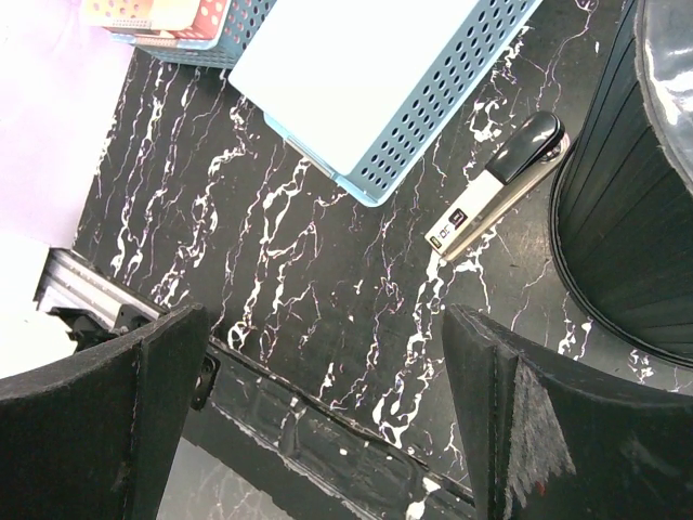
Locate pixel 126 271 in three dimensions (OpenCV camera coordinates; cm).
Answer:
(-32.4, 1.1, 62.0)

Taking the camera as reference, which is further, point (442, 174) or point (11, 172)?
point (11, 172)

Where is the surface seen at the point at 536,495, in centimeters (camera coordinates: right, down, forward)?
(3.6, 4.5, 8.1)

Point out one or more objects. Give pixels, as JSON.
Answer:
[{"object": "big round black plastic bucket", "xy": [616, 228]}]

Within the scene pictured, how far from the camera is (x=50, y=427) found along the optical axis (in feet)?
0.220

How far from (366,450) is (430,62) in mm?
369

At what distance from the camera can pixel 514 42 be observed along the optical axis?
0.404 meters

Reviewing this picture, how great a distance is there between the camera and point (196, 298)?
1.813ft

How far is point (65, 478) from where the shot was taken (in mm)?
71

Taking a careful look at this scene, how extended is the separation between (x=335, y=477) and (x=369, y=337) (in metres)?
0.152

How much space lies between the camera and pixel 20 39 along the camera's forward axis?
0.570m

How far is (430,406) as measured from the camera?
1.330 feet

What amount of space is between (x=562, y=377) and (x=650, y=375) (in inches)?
12.85

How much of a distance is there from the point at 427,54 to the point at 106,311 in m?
0.568

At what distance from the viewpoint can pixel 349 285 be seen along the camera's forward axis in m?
0.456

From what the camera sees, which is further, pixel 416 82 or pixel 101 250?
pixel 101 250

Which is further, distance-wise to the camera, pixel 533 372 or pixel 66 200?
pixel 66 200

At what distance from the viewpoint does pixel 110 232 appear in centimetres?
64.3
